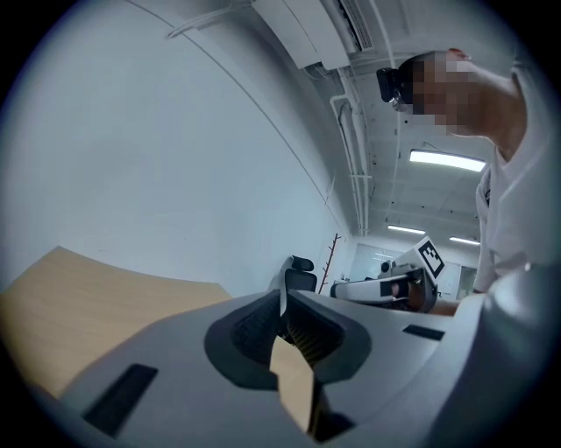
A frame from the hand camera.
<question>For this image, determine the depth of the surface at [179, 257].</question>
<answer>About 0.642 m</answer>
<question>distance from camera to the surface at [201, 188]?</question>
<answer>About 0.697 m</answer>
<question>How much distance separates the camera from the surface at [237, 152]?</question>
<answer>About 0.833 m</answer>
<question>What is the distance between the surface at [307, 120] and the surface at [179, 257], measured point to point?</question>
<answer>About 2.008 m</answer>
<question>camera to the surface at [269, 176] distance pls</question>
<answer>About 1.113 m</answer>
